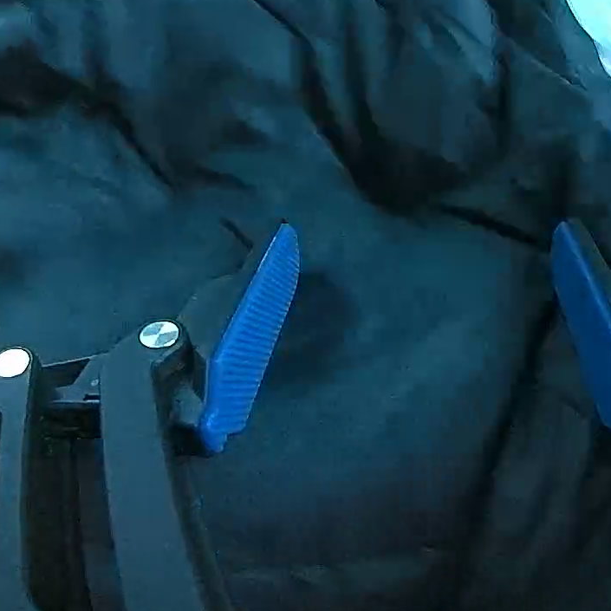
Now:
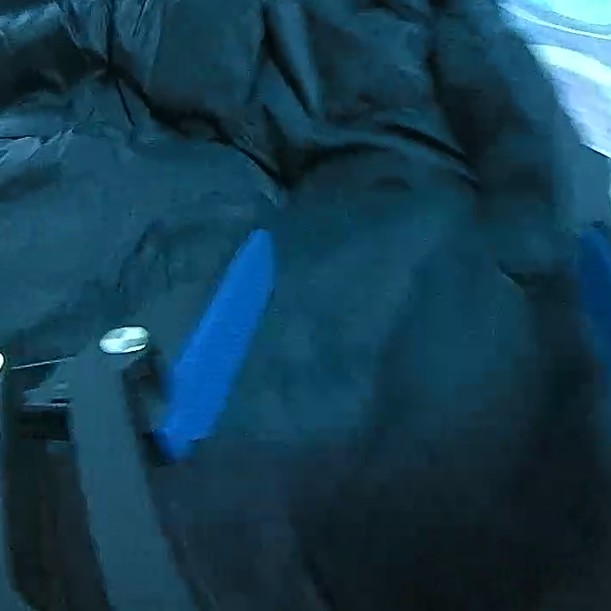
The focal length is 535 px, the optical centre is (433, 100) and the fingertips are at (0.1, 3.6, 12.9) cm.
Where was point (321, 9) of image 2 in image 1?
[370, 32]
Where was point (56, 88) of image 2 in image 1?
[28, 116]
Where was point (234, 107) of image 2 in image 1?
[258, 148]
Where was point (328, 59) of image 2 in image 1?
[377, 96]
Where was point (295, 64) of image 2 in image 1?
[335, 99]
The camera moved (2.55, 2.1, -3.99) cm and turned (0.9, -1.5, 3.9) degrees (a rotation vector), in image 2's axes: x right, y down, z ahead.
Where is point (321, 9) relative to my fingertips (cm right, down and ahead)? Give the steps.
Same point in image 1: (370, 32)
Lens distortion: small
Corrected for the turn = (370, 32) rotated by (-0.9, 1.5, -3.9) degrees = (380, 45)
Disparity in x = 380 - 321 = 59 px
Pixels from centre = 380 - 433 = -53 px
Depth = (focal length * move right - pixels from centre * move ahead) / disparity = (535 * 2.55 - (-53) * (-3.99)) / 59 = (1364.25 - 211.47) / 59 = 1152.78 / 59 = 19.5 cm
Right of the camera = (x - centre x) * depth / focal length = (321 - 433) * 19.5 / 535 = -4.1 cm
Down from the camera = (y - centre y) * depth / focal length = (9 - 100) * 19.5 / 535 = -3.3 cm
From the fingertips = (right, down, depth) - fingertips = (-4.1, -3.3, 19.5) - (0.1, 3.6, 12.9) = (-4.2, -6.9, 6.6) cm
Would the fingertips close on that exact spot? no
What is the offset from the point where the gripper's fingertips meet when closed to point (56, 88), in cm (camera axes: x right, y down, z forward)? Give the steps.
Same point in image 1: (28, 116)
Lens distortion: too large to triangulate
Depth by eye: about 21.0 cm
Right of the camera: about -18.1 cm
Down from the camera: about -0.5 cm
From the fingertips = (right, down, depth) - fingertips = (-18.1, -0.5, 21.0) - (0.1, 3.6, 12.9) = (-18.2, -4.1, 8.1) cm
Would the fingertips close on that exact spot? no
